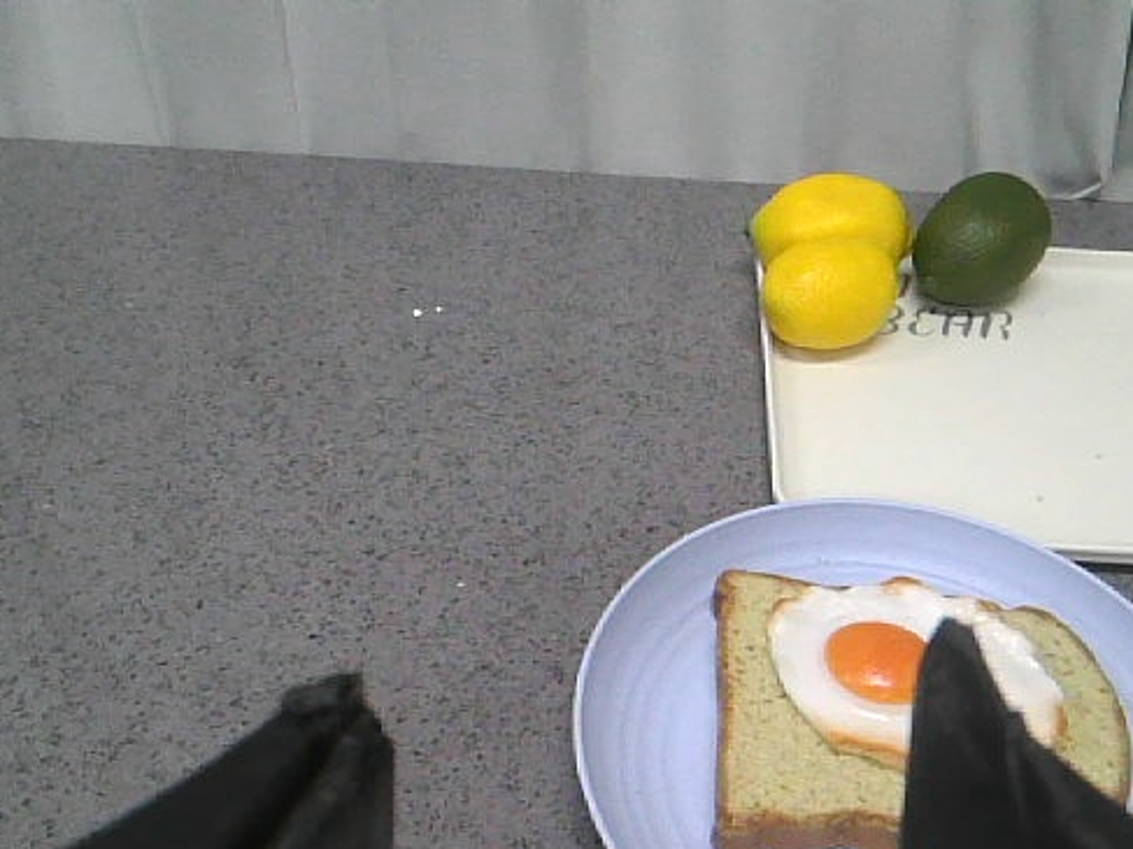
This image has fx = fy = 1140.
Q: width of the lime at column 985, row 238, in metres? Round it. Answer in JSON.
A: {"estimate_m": 0.08}
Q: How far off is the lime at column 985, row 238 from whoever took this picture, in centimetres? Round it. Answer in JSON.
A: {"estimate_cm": 61}
